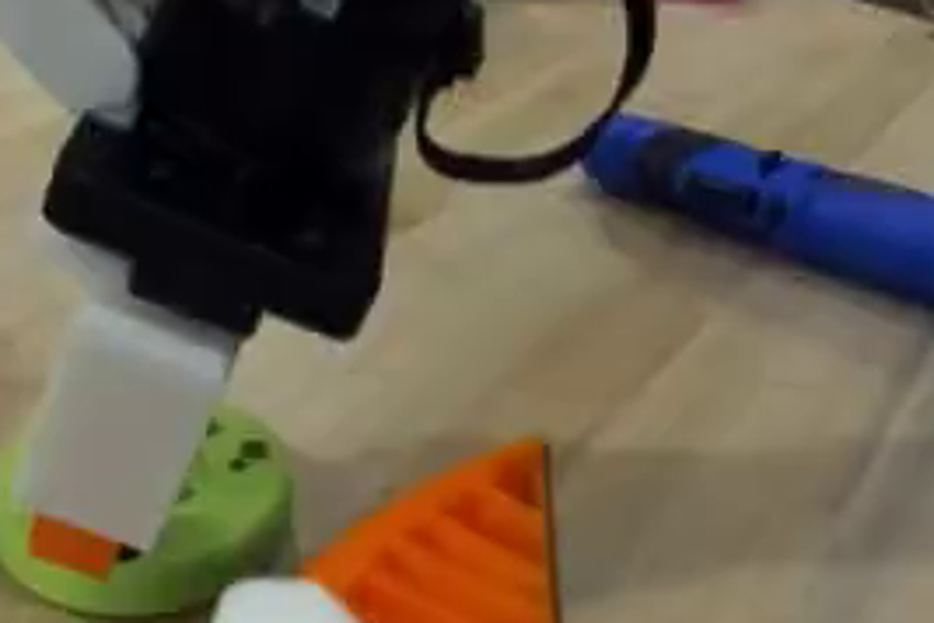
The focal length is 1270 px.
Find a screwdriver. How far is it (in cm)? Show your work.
Location: (869, 232)
Edge pixels: (806, 263), (836, 173)
Size in the image = √((836 − 806)² + (263 − 173)²) = 95 px
Real size ≈ 4.2 cm
Depth = focal length × real size / size in the image = 1270 × 4.2 / 95 = 56.1 cm
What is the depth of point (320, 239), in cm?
26.3
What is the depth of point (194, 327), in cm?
27.2
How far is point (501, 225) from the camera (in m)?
0.582
